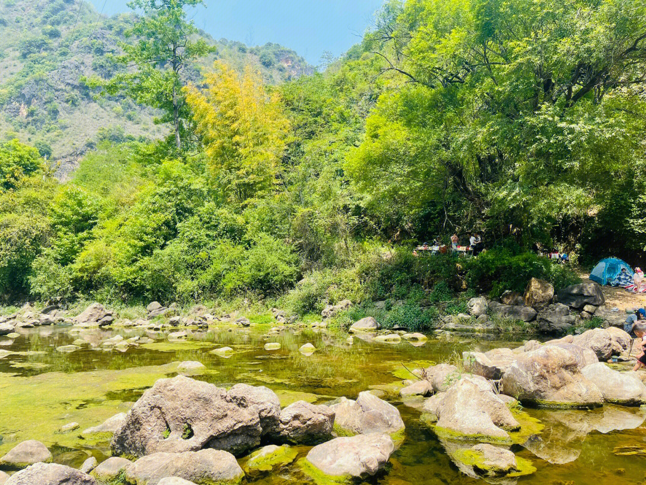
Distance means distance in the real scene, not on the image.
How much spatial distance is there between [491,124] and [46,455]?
14927 millimetres

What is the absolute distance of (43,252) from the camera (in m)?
25.3

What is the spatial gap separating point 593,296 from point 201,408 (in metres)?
14.0

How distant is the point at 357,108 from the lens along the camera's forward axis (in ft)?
110

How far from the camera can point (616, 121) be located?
13.1 metres

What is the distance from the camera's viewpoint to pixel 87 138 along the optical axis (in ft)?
250

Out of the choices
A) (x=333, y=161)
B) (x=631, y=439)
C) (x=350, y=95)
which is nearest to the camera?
(x=631, y=439)

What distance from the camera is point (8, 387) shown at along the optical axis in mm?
8617

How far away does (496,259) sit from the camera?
53.9 ft

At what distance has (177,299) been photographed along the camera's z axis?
71.0 feet

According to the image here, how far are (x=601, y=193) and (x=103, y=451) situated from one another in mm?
18759

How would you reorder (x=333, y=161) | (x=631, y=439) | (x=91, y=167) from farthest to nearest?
1. (x=91, y=167)
2. (x=333, y=161)
3. (x=631, y=439)

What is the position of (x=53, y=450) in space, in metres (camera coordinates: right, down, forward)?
(-3.40, 2.62, 5.46)

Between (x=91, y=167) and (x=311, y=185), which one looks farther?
(x=91, y=167)

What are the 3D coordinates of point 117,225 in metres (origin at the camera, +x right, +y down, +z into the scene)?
(-12.41, -1.03, 26.14)

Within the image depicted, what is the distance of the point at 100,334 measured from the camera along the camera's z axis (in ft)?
55.5

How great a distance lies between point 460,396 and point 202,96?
26.5 m

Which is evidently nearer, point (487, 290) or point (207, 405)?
point (207, 405)

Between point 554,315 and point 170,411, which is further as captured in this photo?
point 554,315

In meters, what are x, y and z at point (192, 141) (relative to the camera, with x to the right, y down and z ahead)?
(-10.23, -7.93, 33.88)

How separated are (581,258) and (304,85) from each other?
28.3 metres

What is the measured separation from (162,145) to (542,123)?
26.9 m

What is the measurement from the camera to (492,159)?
17859 millimetres
